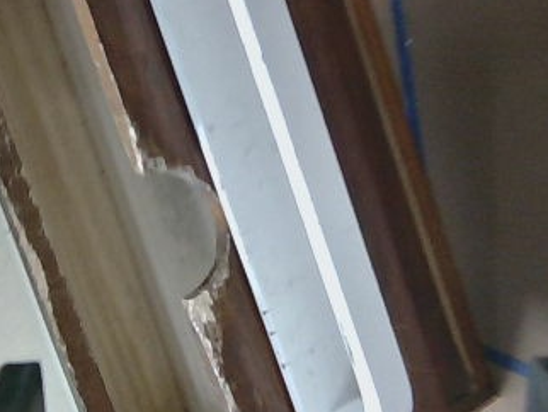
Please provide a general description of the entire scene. The photo shows a close view of long, parallel pieces running diagonally, including dark brown wood-like sections and a smooth grey strip with a white stripe. A rounded cut-out with rough, chipped edges interrupts one of the brown sections. Blue lines are visible on a brownish surface at the right, and dark shapes appear at the lower left and right edges.
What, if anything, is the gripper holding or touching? Nothing that can be clearly seen.
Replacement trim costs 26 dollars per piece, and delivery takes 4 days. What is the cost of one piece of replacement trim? One piece of replacement trim costs 26 dollars.
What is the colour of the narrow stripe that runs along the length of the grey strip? The narrow stripe is white.
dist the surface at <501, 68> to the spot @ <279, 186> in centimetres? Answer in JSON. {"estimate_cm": 19}
